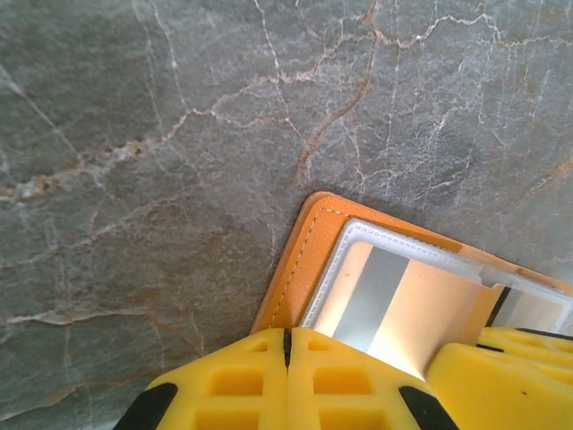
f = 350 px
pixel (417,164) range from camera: 4 inches
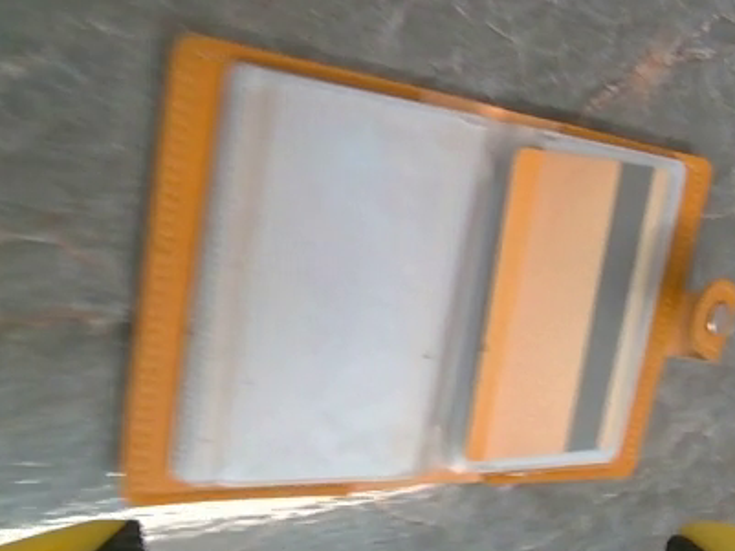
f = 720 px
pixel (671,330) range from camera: 9 inches
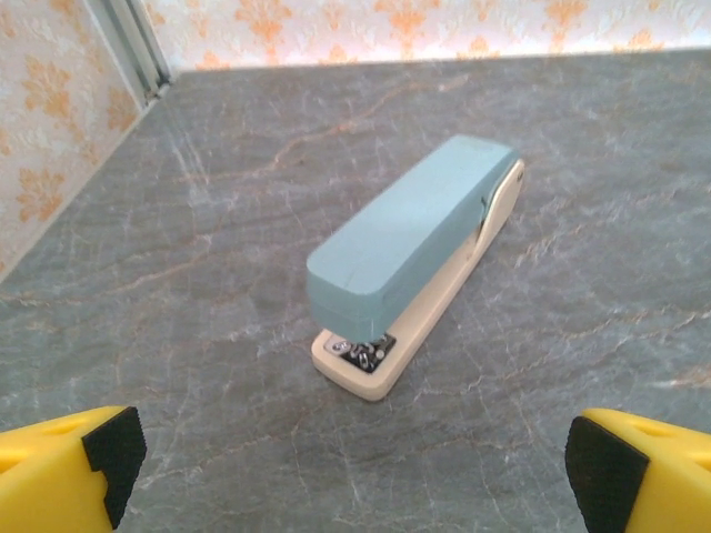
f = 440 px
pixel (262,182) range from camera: 12 inches
